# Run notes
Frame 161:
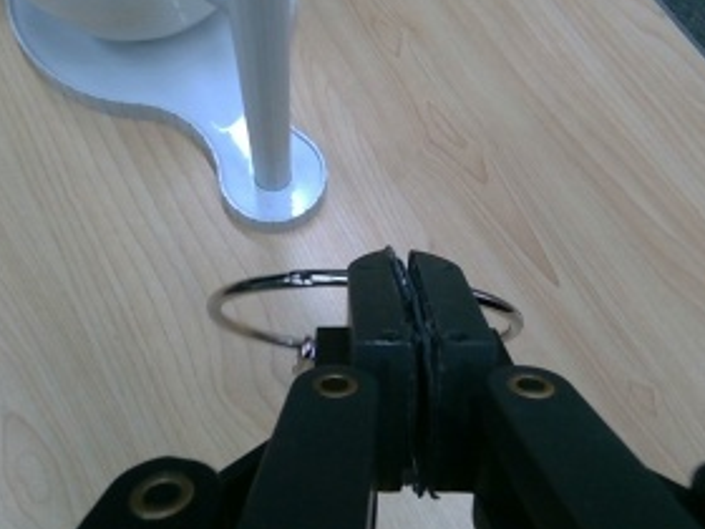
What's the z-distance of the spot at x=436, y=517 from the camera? 26.3 centimeters
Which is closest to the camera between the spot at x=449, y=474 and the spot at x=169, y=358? The spot at x=449, y=474
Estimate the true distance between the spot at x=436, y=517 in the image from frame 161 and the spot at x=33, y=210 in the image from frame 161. 25.9 centimeters
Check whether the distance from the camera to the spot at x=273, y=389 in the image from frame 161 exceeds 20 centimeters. Yes
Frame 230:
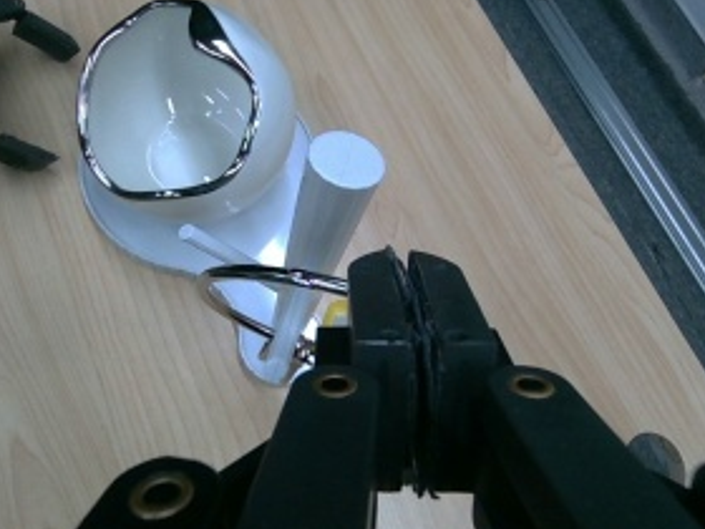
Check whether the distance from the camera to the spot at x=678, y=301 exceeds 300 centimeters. No
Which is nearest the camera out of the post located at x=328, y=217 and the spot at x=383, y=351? The spot at x=383, y=351
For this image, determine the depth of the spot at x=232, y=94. 36.2 centimeters
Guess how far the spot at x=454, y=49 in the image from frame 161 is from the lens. 34.7 centimeters
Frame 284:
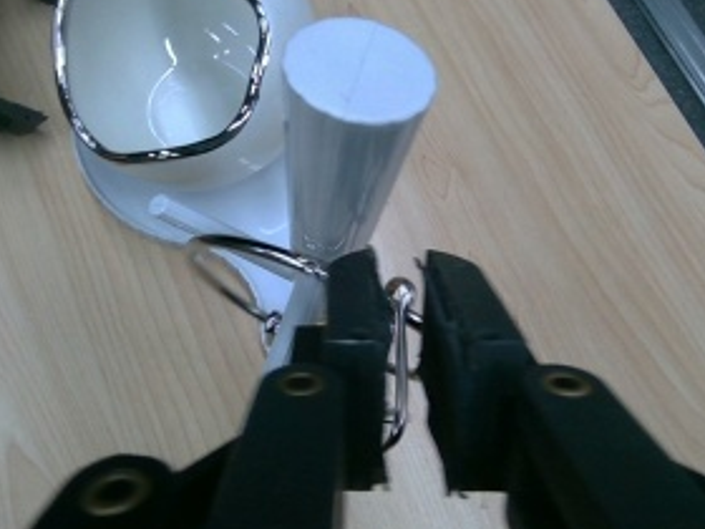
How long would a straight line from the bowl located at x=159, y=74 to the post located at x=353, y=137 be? 29.1 centimeters
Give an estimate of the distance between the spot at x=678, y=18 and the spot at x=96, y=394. 131.1 centimeters
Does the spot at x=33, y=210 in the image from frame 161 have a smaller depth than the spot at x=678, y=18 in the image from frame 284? Yes
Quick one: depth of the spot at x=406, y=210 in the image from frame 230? 42.9 centimeters
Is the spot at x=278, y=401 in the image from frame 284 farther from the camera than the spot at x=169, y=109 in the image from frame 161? No
